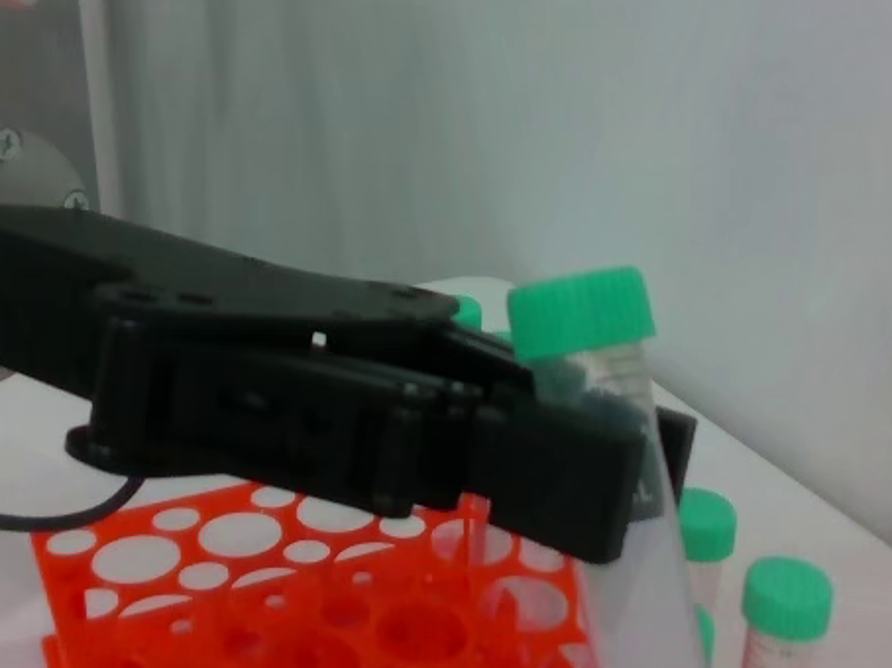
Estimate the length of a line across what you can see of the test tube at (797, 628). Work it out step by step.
Physical size ≈ 1.9 cm
Endpoints: (750, 627), (826, 630)
Size in pixels = √((826 − 750)² + (630 − 627)²) = 76 px
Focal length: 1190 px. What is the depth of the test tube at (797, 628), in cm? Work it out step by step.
Distance = focal length × physical size / size in pixels = 1190 × 1.9 / 76 = 29.8 cm
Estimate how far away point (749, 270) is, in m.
0.57
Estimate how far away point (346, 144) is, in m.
0.94
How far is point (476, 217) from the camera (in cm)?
78.3
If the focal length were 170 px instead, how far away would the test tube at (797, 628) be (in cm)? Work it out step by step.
Distance = focal length × physical size / size in pixels = 170 × 1.9 / 76 = 4.2 cm
